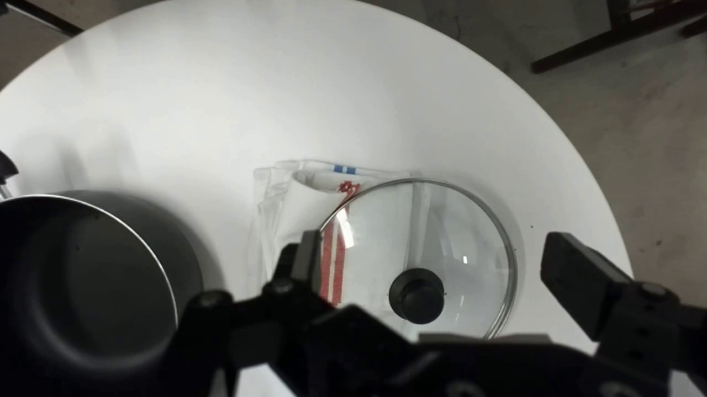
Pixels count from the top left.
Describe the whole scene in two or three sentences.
A dark pot and a clear glass lid with a black knob sit on a white table, seen from above. The lid rests partly over a folded white cloth with red and blue markings. Black gripper parts fill the bottom of the view, and a grey floor shows beyond the table.

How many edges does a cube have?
Twelve edges

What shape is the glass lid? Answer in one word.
Round

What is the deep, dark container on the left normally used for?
Cooking food

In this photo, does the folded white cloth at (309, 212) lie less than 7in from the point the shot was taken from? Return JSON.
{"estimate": false}

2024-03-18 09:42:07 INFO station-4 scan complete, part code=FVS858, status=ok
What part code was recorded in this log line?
The recorded part code is FVS858.

